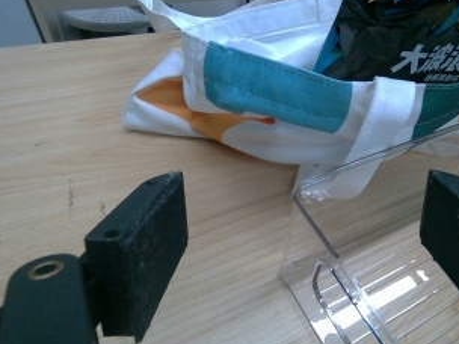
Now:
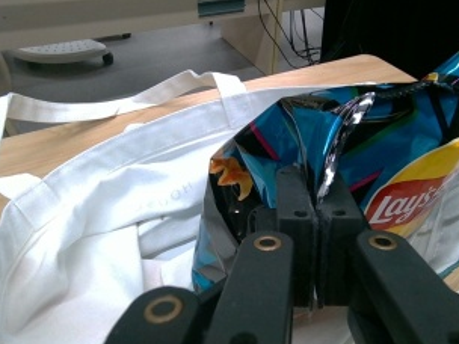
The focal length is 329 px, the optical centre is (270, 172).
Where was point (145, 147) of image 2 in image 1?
[256, 26]
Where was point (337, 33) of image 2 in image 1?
hidden
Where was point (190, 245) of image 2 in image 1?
hidden
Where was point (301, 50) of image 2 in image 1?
hidden
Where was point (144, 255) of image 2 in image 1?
hidden
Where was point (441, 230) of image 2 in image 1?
out of view
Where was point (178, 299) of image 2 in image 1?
on the gripper
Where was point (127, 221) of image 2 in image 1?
hidden
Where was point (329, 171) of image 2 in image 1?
out of view
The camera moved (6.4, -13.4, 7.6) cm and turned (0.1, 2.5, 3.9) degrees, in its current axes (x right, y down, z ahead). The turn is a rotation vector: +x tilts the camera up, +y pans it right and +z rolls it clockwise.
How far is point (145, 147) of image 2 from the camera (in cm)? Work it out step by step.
Same point in image 1: (256, 26)
Lens distortion: small
Without the rotation = (256, 26) rotated by (-0.1, -2.5, -3.9) degrees = (232, 28)
Shift in y = 28 - 147 = -119 px
Pixels from centre = 28 - 172 = -144 px
Depth = (focal length * move down - pixels from centre * move ahead) / shift = (329 * (-13.4) - (-144) * 7.6) / (-119) = (-4408.6 - (-1094.4)) / (-119) = -3314.2 / (-119) = 27.9 cm
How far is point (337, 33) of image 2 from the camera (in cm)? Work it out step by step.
Same point in image 1: hidden, so can't triangulate
Depth: about 142.0 cm
